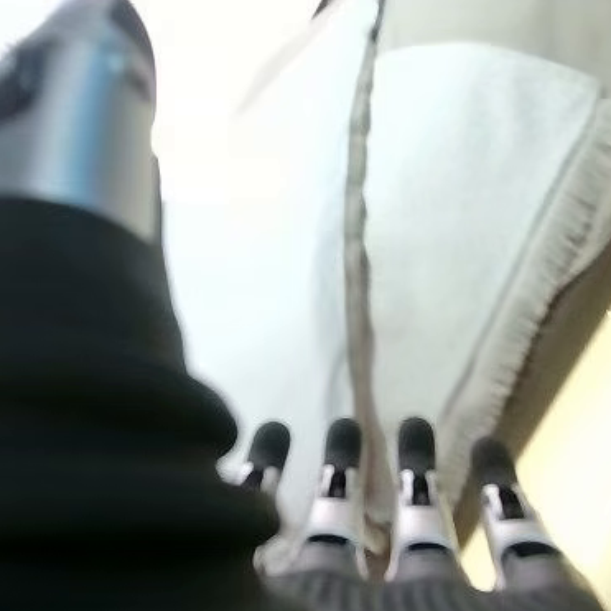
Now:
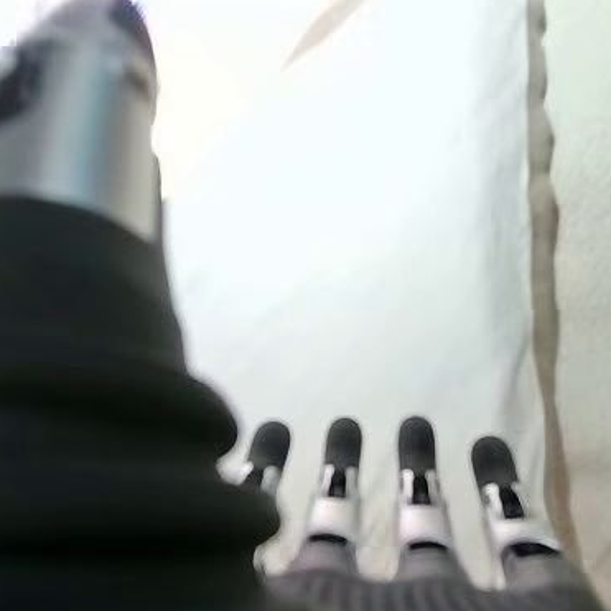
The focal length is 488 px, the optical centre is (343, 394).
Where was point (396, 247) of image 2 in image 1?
[270, 290]
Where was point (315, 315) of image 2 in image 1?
[224, 337]
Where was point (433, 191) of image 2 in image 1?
[291, 252]
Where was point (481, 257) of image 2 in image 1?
[315, 298]
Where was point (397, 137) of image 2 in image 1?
[274, 209]
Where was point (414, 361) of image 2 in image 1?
[279, 368]
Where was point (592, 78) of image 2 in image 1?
[388, 172]
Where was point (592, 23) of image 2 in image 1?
[390, 132]
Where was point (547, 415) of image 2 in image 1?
[354, 400]
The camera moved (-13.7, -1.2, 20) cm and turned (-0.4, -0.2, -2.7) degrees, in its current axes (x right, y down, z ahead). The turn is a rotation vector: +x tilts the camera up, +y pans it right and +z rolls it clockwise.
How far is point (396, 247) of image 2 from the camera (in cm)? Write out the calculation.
In image 1: (270, 290)
Lens distortion: small
With the camera's turn undone = (270, 290) rotated by (0.4, 0.2, 2.7) degrees = (277, 283)
Disparity in x = 277 - 396 = -119 px
Pixels from centre = 277 - 343 = -66 px
Depth = (focal length * move right - pixels from centre * move ahead) / disparity = (488 * (-13.7) - (-66) * 20) / (-119) = (-6685.6 - (-1320)) / (-119) = -5365.6 / (-119) = 45.1 cm
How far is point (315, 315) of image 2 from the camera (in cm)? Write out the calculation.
In image 1: (224, 337)
Lens distortion: small
With the camera's turn undone = (224, 337) rotated by (0.4, 0.2, 2.7) degrees = (229, 328)
Disparity in x = 229 - 315 = -86 px
Pixels from centre = 229 - 343 = -114 px
Depth = (focal length * move right - pixels from centre * move ahead) / disparity = (488 * (-13.7) - (-114) * 20) / (-86) = (-6685.6 - (-2280)) / (-86) = -4405.6 / (-86) = 51.2 cm
